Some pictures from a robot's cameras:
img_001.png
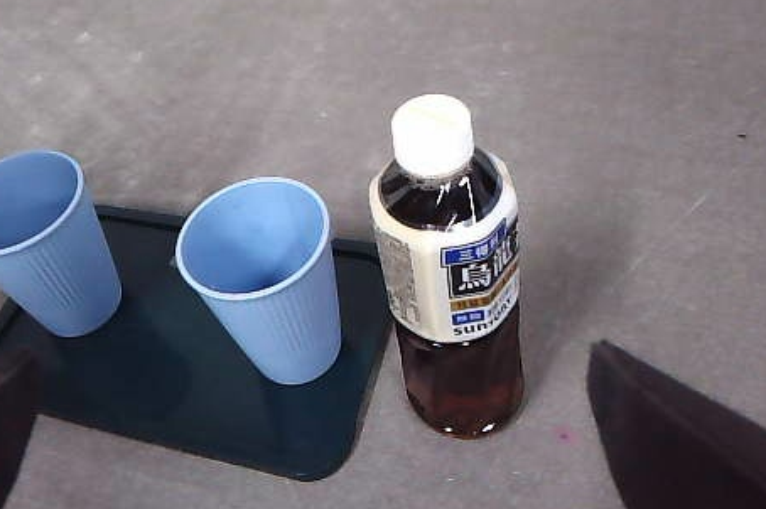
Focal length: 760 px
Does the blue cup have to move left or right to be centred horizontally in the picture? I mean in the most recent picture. right
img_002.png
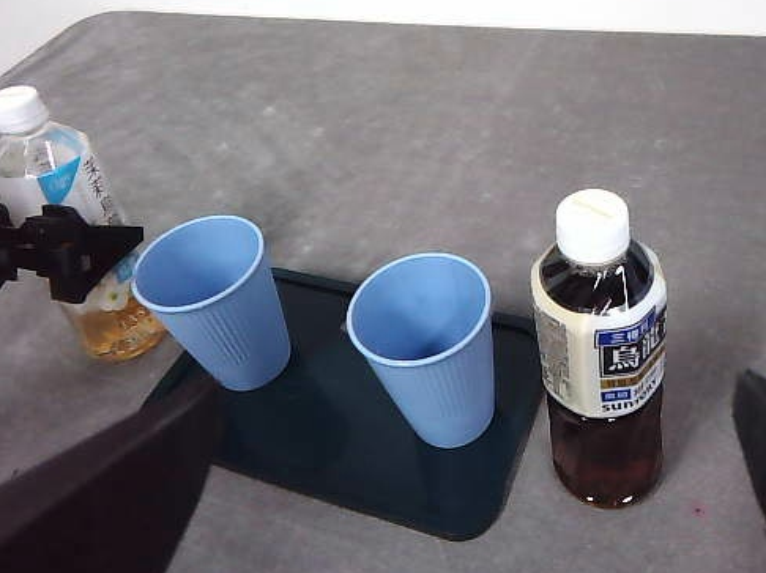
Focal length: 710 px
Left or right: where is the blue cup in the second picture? left
